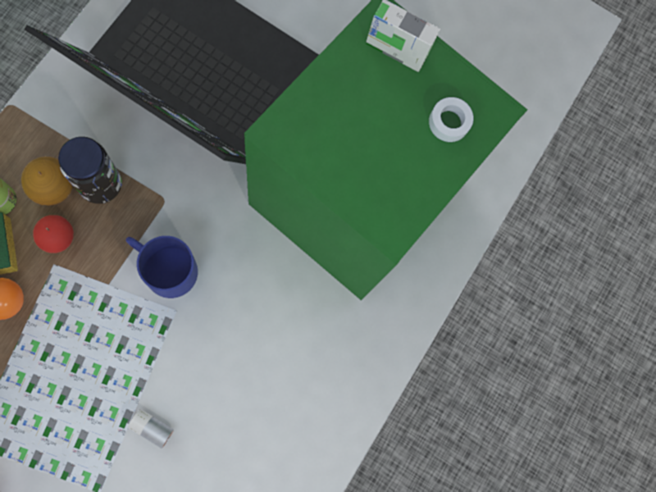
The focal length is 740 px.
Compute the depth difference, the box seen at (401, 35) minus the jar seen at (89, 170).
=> -179 millimetres.
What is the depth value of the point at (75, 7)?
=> The camera is 2113 millimetres from the point at (75, 7).
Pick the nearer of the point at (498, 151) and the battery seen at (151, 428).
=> The battery seen at (151, 428) is the nearer one.
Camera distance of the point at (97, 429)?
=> That's 1134 millimetres.
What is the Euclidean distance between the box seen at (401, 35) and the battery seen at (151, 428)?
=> I get 674 millimetres.
